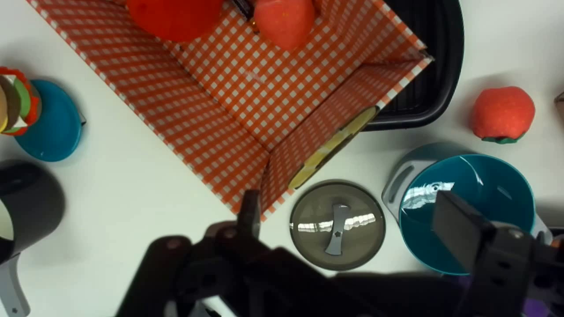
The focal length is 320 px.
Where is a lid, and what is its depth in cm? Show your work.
Location: (353, 240)
Endpoints: (304, 192), (371, 259)
Span in pixels = sqrt((371 - 304)^2 + (259 - 192)^2) = 95 px
Real span: about 11.5 cm
Depth = focal length * real span / span in pixels = 320 * 11.5 / 95 = 38.7 cm
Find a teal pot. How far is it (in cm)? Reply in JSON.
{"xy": [493, 189], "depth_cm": 32.3}
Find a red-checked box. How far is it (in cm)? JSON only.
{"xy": [194, 128], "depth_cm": 27.9}
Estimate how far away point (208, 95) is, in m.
0.33
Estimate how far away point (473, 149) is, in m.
0.35
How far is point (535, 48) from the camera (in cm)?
31.9
